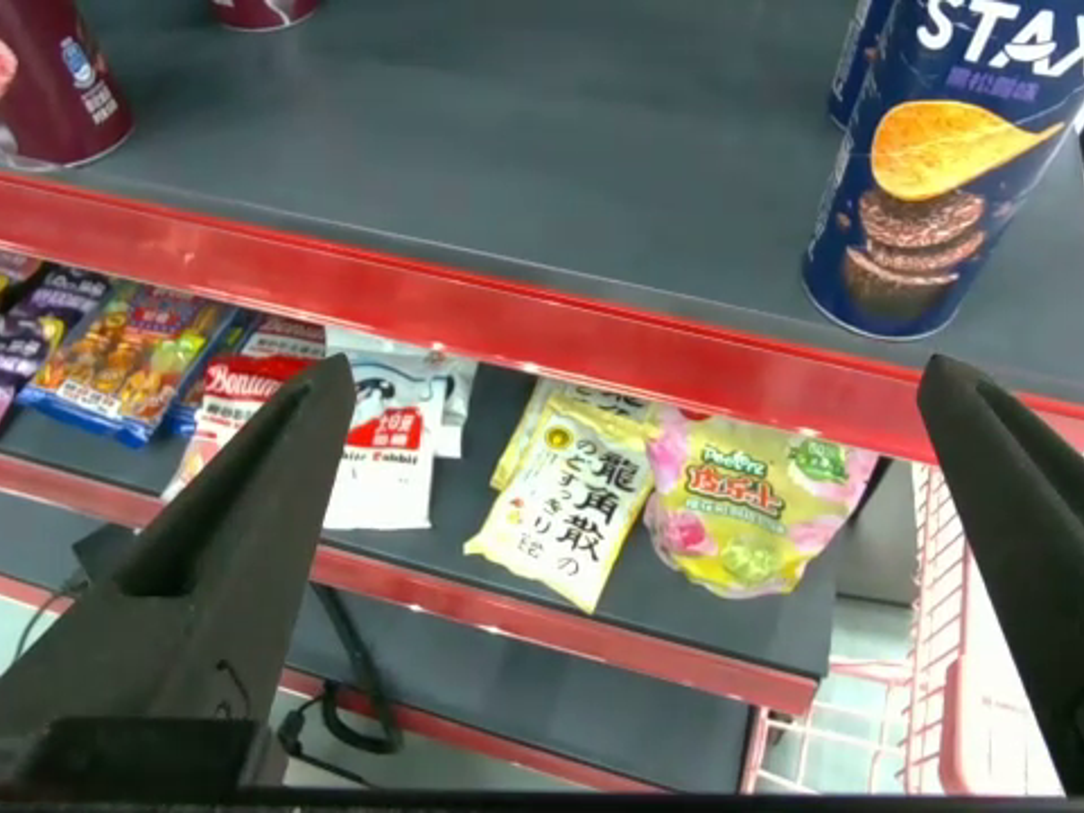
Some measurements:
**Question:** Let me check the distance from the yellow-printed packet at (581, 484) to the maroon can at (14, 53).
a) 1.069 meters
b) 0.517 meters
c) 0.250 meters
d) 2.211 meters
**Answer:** b) 0.517 meters

